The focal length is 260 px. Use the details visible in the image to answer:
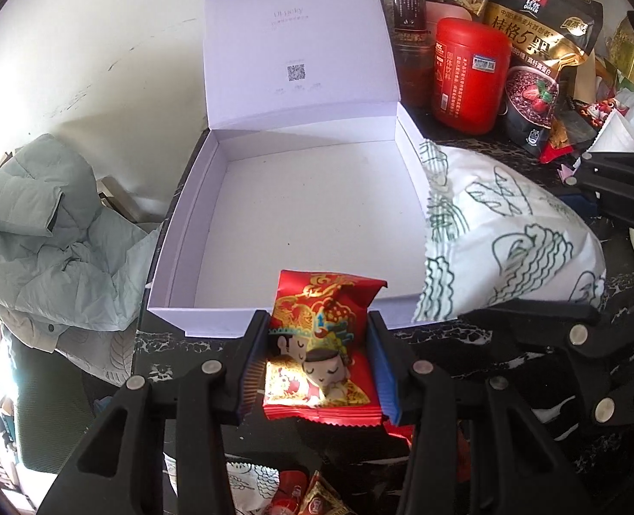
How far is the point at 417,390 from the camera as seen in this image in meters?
0.071

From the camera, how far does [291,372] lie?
100mm

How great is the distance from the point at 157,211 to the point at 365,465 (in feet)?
2.783

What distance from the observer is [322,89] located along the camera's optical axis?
9.69 inches

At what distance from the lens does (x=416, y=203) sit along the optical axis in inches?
9.40

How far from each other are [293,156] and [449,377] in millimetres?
288

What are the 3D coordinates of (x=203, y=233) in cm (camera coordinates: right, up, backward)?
(-11.3, 2.3, -24.6)

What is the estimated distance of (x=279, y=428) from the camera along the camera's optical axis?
16.1cm

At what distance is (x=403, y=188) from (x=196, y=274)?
0.218 m

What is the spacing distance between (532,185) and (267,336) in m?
0.121

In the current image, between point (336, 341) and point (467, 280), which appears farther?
point (336, 341)

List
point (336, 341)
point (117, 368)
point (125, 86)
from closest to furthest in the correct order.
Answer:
point (336, 341)
point (125, 86)
point (117, 368)

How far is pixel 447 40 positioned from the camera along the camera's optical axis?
0.201 meters

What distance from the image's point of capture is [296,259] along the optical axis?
226mm

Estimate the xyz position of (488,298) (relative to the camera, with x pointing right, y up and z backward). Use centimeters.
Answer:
(5.5, -1.4, -7.1)

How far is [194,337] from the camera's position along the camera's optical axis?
20.5cm

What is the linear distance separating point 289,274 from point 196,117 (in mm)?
531

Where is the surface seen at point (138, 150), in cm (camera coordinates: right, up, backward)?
(-45.9, 26.8, -52.2)

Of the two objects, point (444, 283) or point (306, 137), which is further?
point (306, 137)

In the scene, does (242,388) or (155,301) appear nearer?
(242,388)

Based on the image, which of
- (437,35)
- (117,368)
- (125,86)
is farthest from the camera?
(117,368)

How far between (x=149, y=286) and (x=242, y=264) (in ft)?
0.378

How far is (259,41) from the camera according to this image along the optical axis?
0.225m
